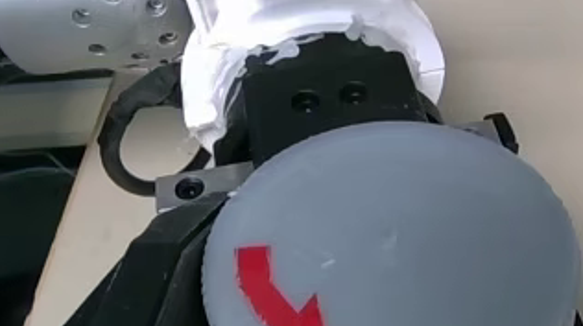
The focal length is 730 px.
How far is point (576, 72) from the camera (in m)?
0.37
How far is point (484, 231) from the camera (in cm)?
9.9
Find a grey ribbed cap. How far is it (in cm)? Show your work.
Position in the image: (393, 290)
Edges: (203, 270), (574, 302)
Size in pixels = √((574 − 203)² + (302 − 270)²) = 372 px
Real size ≈ 4.9 cm
Distance = focal length × real size / size in pixels = 730 × 4.9 / 372 = 9.6 cm
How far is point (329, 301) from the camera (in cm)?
9.2
